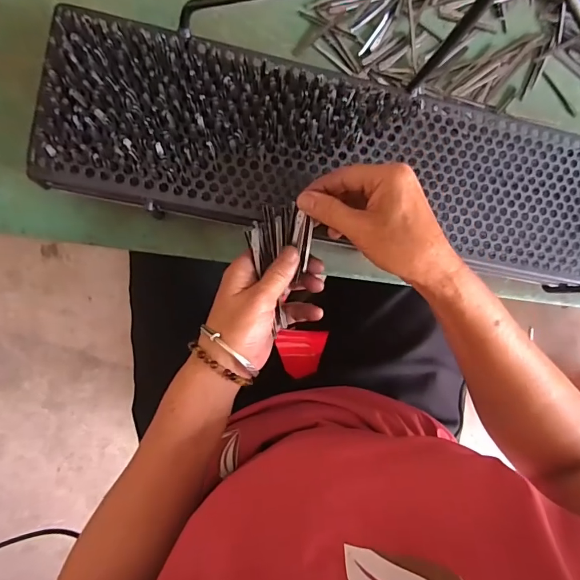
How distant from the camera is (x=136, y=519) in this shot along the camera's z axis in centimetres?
29.4

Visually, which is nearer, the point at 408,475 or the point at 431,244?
the point at 408,475

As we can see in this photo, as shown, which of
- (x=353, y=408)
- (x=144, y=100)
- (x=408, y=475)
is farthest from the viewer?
(x=353, y=408)

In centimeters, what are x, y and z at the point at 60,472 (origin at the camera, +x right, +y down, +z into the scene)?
(-55.6, 44.5, 101.9)

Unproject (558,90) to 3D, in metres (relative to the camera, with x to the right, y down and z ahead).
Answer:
(0.307, -0.226, 0.469)

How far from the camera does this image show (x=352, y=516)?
0.242 meters

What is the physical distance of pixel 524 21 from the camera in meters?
0.470

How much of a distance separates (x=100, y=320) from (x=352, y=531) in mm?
929

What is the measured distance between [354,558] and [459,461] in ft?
0.298

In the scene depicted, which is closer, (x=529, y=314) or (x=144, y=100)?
(x=144, y=100)

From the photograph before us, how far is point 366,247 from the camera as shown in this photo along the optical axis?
306 mm

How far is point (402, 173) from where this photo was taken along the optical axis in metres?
0.295

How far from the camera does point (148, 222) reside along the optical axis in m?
0.429

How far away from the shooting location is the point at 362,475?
0.878ft

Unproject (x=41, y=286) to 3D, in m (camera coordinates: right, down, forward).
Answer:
(-0.577, -0.007, 1.000)

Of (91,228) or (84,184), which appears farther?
(91,228)

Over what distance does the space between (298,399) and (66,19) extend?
377 mm

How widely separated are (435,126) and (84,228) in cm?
35.0

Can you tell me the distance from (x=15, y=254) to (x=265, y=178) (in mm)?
900

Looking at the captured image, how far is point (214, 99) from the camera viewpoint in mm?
347

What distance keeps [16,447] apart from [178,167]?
1.005 metres

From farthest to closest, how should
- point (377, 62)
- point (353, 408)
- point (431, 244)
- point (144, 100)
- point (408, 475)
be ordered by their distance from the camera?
point (377, 62) → point (353, 408) → point (144, 100) → point (431, 244) → point (408, 475)

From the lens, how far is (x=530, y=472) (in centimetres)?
34.6
